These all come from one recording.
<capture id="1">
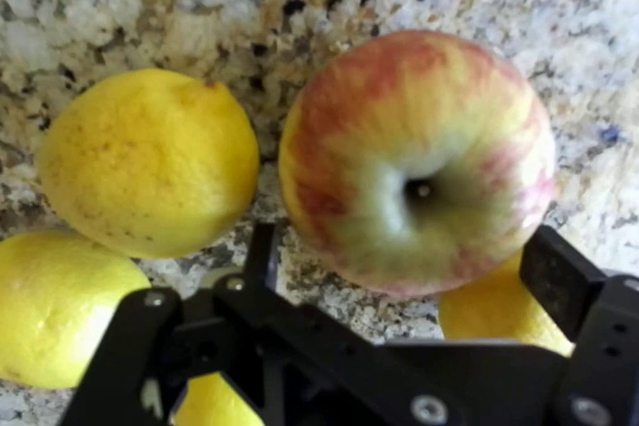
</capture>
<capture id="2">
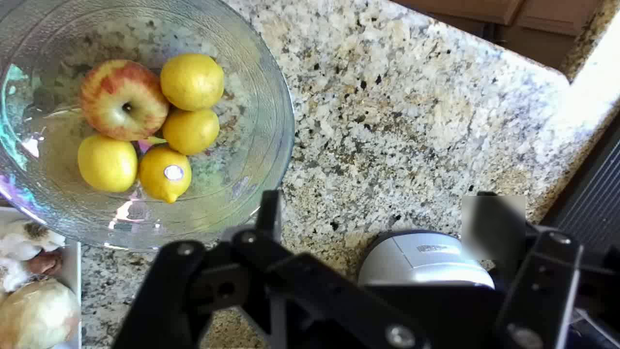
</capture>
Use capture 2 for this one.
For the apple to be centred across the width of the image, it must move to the right.
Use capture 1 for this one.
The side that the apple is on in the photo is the right.
